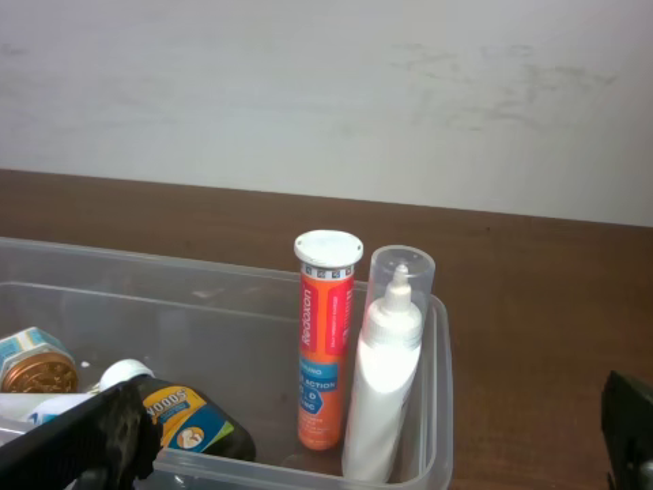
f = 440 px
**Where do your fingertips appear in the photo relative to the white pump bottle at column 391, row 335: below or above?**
In the photo, the fingertips are below the white pump bottle at column 391, row 335.

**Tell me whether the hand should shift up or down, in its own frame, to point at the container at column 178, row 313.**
To aim directly at the container at column 178, row 313, the end effector must shift, in its own frame, down.

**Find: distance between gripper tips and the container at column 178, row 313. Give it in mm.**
Something like 235 millimeters.

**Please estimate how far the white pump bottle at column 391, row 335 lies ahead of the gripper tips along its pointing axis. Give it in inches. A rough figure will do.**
4 inches or so.

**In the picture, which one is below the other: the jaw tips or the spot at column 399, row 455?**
The spot at column 399, row 455 appears below the jaw tips in the picture.

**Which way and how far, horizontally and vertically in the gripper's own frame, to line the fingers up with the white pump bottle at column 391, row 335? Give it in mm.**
Move the gripper 16 millimeters to the right and 53 millimeters down.

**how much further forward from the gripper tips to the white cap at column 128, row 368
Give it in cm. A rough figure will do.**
15 centimeters forward.

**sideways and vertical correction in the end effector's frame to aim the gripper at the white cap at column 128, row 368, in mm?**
The sideways and vertical offset from the gripper's axis to the white cap at column 128, row 368 is 149 millimeters to the left and 122 millimeters down.

